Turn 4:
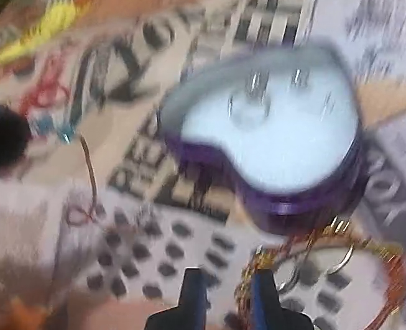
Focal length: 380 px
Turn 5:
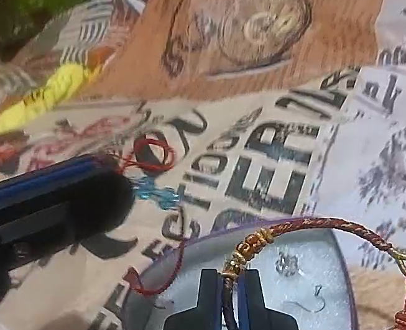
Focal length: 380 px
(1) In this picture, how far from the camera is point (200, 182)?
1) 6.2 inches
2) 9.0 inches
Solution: 2)
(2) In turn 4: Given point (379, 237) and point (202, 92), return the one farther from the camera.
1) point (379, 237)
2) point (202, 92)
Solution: 2)
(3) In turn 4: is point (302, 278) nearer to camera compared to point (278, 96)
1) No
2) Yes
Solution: 2)
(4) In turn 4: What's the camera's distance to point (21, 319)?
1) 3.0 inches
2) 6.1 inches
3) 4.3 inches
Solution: 2)
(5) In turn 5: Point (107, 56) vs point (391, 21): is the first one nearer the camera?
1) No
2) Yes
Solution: 1)
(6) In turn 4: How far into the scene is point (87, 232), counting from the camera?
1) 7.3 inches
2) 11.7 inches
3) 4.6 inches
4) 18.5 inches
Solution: 1)
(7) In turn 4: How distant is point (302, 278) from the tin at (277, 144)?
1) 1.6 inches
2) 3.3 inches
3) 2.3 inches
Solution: 3)
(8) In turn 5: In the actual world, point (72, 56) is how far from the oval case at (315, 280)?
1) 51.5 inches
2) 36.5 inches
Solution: 2)
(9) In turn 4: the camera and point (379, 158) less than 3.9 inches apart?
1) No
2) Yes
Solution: 1)
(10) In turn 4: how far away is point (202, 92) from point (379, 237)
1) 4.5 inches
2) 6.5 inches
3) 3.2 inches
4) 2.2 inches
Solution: 1)
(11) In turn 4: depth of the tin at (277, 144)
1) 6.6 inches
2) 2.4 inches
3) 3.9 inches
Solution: 1)
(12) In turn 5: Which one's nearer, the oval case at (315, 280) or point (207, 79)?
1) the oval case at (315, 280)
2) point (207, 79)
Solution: 1)
